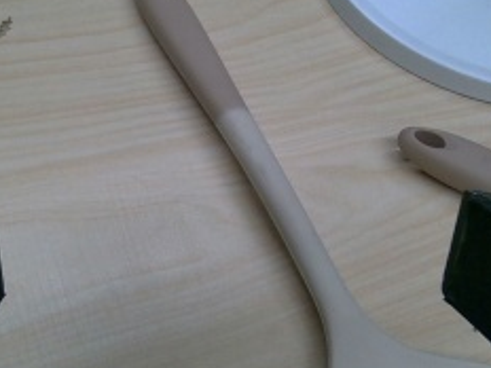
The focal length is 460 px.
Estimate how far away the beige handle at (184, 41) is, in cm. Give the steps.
Actual size: about 2.0 cm
Edges: (168, 52), (201, 30)
Apparent size = sqrt((201 - 168)^2 + (52 - 30)^2) = 40 px
Depth = focal length * actual size / apparent size = 460 * 2.0 / 40 = 23.0 cm
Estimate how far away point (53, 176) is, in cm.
19.9
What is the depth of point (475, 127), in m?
0.229
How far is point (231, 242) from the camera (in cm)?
19.0
